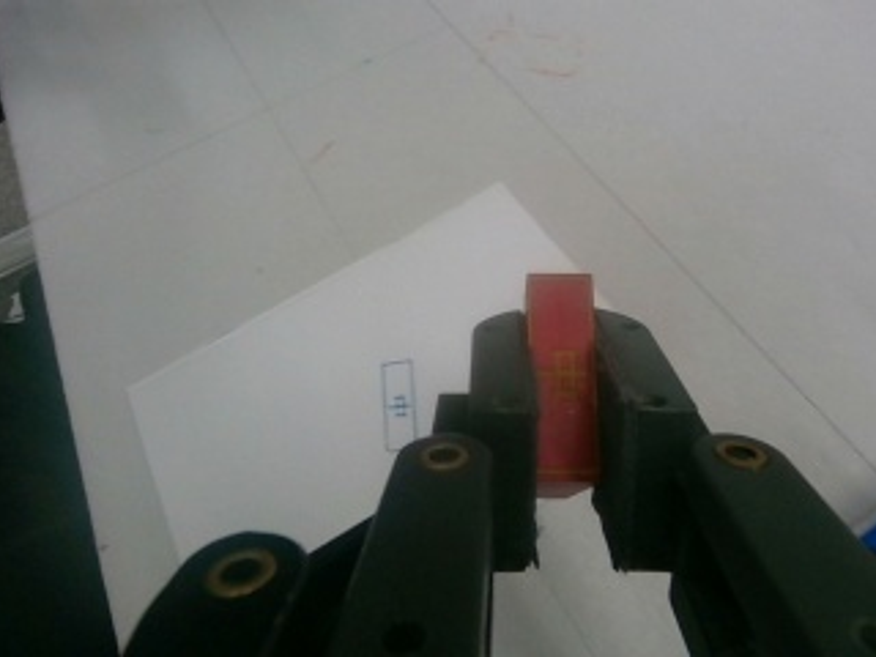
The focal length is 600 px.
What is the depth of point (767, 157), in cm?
21.9
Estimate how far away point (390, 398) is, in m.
0.187
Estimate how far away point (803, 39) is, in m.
0.248
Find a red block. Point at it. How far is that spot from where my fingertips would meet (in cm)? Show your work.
Where the fingertips would meet: pixel (549, 362), depth ≈ 11.2 cm
Red block: pixel (562, 321), depth ≈ 9.8 cm
Ahead = object depth − fingertip depth = 9.8 − 11.2 = -1.4 cm
Right of the fingertips ≈ 0.1 cm
Down from the fingertips ≈ -0.8 cm
Total distance = √(ahead² + right² + down²) = √((-1.4)² + 0.1² + (-0.8)²) = 1.6 cm
